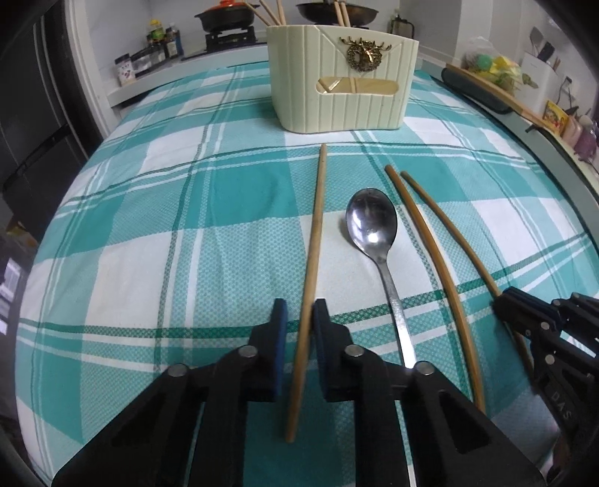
The camera sees pixel (471, 364) at a depth of ninety-six millimetres.
In the depth comparison of pixel (387, 145) and pixel (187, 87), the closer one is pixel (387, 145).
Pixel (199, 208) has a depth from the camera of one hundred seventy-three millimetres.
